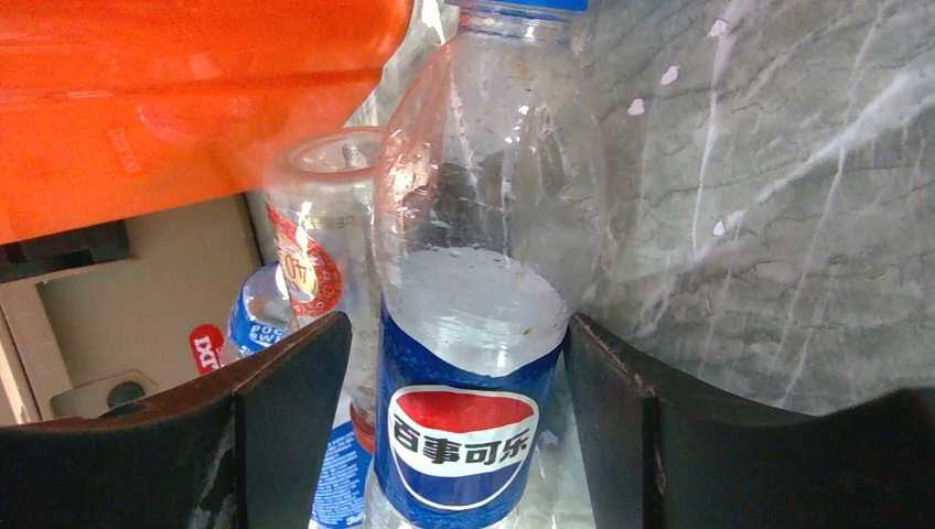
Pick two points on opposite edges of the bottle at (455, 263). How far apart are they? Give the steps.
Real span ≈ 6.0 cm
Edge pixels: (375, 261), (595, 267)
Span in pixels = √((595 − 375)² + (267 − 261)²) = 220 px
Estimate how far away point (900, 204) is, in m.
0.08
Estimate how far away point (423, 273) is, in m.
0.11
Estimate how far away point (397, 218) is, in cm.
11.5
